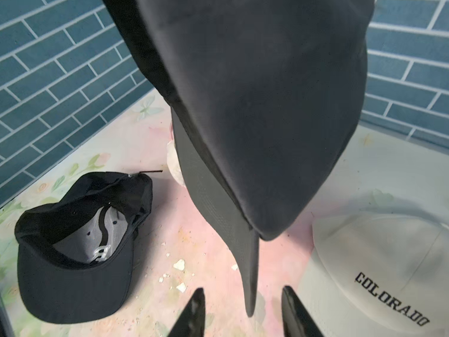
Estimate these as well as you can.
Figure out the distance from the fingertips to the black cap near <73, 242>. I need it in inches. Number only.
17.6
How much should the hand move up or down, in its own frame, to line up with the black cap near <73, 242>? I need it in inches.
7.5 down
